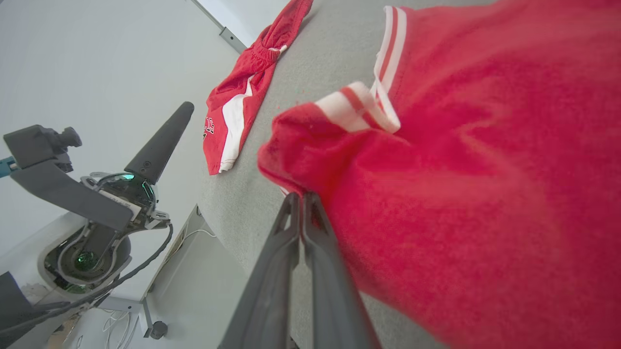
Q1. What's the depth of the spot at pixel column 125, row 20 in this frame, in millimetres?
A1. Somewhere near 785 millimetres.

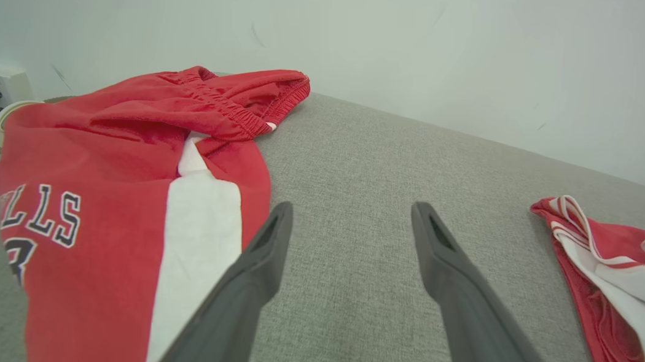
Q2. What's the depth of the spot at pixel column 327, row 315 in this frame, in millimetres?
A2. Somewhere near 149 millimetres.

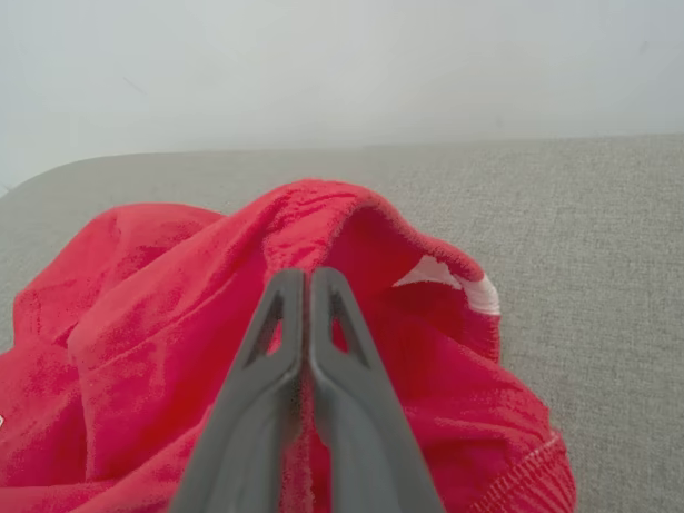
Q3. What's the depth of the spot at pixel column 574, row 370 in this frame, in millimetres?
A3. Somewhere near 198 millimetres.

